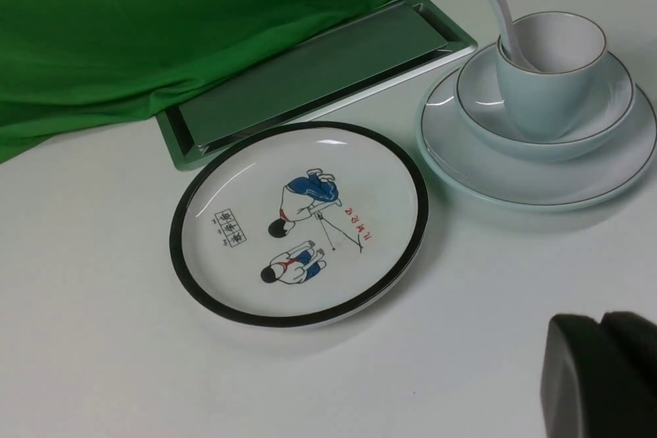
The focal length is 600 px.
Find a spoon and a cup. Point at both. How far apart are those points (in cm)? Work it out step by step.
Spoon: pixel (499, 1), depth ≈ 40.0 cm
Cup: pixel (560, 38), depth ≈ 43.8 cm
Offset in the image plane ≈ 5.5 cm
Depth offset = 43.8 − 40.0 = 3.8 cm
Total distance = √(offset in the image plane² + depth offset²) = √(5.5² + 3.8²) = 6.7 cm
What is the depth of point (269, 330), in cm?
40.3
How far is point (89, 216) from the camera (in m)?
0.493
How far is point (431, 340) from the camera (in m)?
0.381
